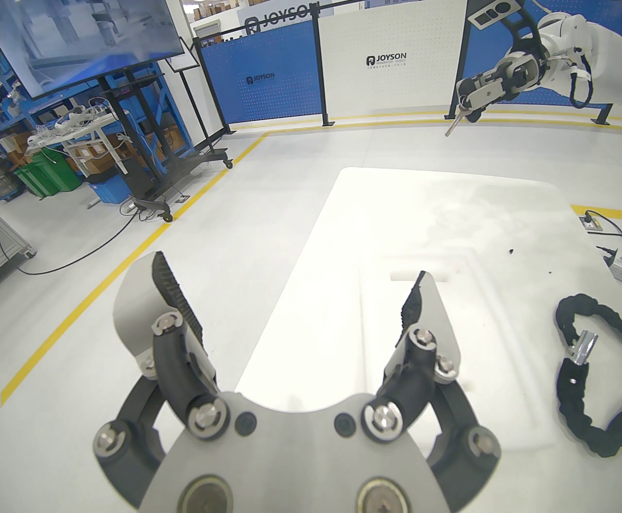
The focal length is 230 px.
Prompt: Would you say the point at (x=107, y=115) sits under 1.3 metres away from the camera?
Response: No.

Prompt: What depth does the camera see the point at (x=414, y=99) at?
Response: Approx. 2.54 metres.

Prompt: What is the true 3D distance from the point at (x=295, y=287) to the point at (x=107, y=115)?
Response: Approx. 2.55 metres.

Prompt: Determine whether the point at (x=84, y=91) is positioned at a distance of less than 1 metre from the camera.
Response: No.

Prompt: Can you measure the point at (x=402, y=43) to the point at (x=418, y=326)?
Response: Approx. 3.23 metres.

